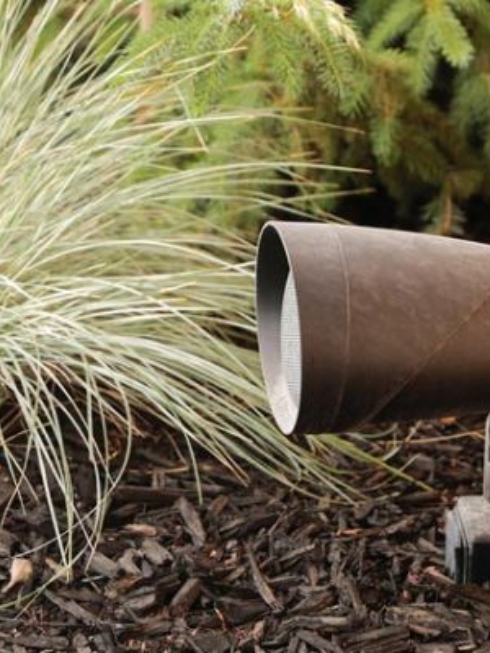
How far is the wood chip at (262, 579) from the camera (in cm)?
221.3
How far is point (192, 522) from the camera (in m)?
2.400
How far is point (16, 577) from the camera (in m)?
2.227
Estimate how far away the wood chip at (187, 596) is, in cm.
217.2
